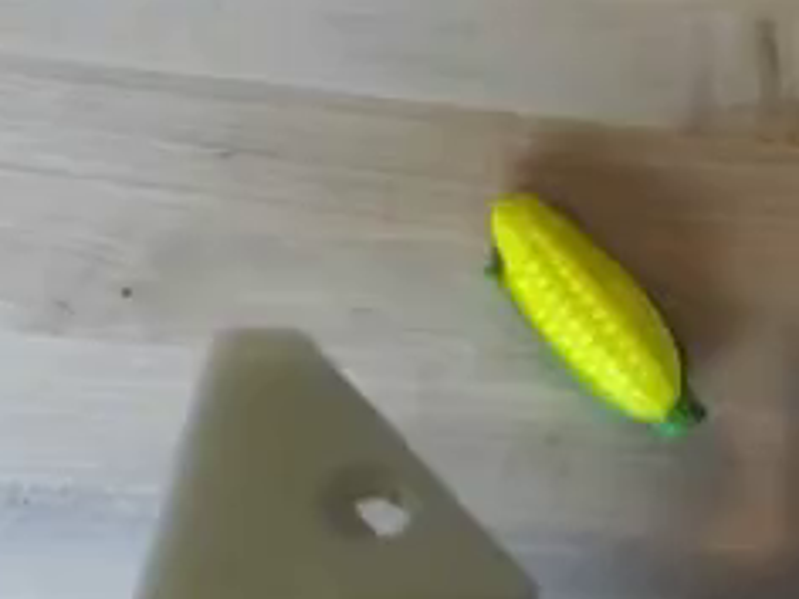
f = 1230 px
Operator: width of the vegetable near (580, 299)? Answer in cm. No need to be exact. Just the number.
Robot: 3
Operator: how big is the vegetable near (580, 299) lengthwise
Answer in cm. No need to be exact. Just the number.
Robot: 9
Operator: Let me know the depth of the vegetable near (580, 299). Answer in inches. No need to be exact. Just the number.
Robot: 15
